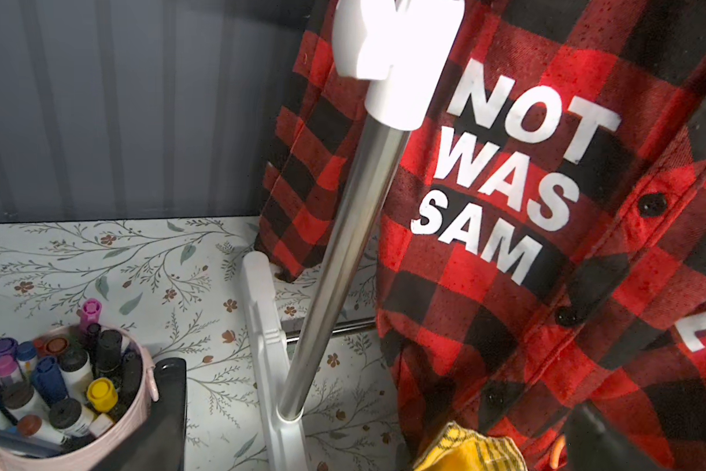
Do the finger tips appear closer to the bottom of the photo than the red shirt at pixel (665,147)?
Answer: yes
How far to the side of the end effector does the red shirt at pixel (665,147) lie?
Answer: 16 centimetres right
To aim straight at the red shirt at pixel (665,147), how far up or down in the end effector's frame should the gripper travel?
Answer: 2 centimetres up
